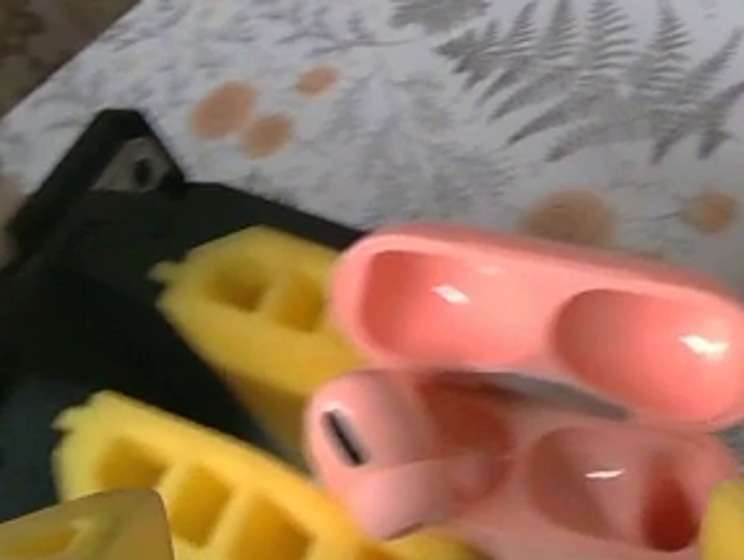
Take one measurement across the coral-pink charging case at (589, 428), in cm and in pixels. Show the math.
Real size: about 5.3 cm
Edges: (361, 371), (737, 465)
Apparent size = sqrt((737 - 361)^2 + (465 - 371)^2) = 388 px
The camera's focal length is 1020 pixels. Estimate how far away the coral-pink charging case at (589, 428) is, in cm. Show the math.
Distance from the camera = focal length * real size / apparent size = 1020 * 5.3 / 388 = 13.9 cm
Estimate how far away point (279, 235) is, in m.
0.171
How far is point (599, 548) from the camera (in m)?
0.132
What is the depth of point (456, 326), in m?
0.144
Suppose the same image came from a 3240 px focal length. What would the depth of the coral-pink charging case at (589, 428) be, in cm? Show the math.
Distance from the camera = focal length * real size / apparent size = 3240 * 5.3 / 388 = 44.3 cm
